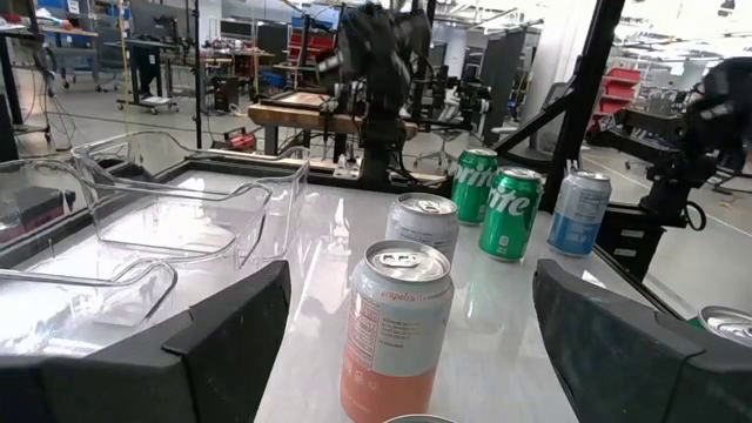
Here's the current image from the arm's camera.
Input: Would the green can at [515, 186] need a longer hook than the silver-topped can at [421, 221] to pull it in to the camera?
Output: yes
Input: Relative to the green can at [515, 186], which way, right or left in the camera view, is the gripper's sideways misalignment?
Output: left
Input: From the wrist camera's view, if the gripper slides right, is it moving toward or away from the green can at [515, 186]?
Output: toward
